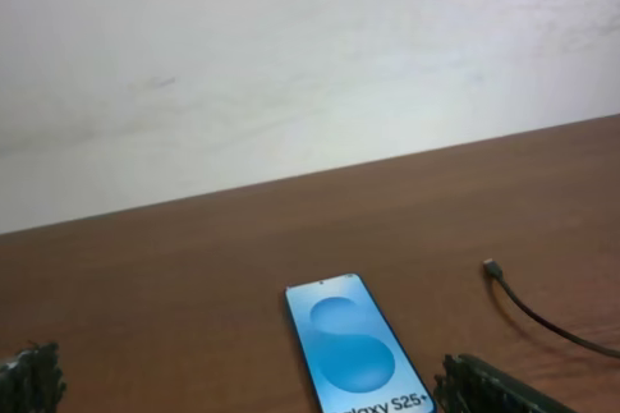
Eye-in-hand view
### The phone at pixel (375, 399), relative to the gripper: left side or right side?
right

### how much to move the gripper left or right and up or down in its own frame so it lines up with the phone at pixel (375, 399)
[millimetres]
81 mm right, 159 mm down

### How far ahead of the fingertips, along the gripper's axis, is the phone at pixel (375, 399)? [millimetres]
~131 mm

